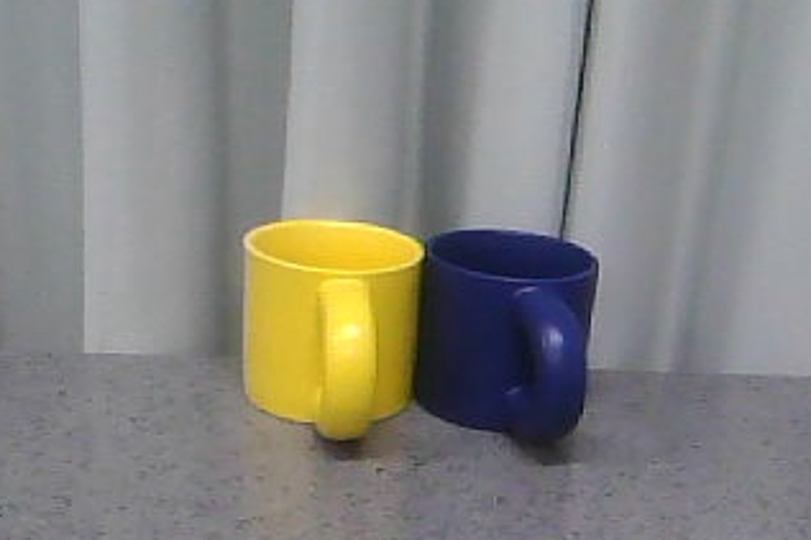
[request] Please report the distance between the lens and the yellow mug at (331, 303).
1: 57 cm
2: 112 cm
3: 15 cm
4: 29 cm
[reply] 1
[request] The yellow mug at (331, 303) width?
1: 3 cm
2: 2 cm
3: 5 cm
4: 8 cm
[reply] 4
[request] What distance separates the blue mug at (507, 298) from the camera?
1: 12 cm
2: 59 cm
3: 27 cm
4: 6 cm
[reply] 2
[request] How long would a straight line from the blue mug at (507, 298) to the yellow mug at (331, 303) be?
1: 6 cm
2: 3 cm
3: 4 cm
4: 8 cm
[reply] 4
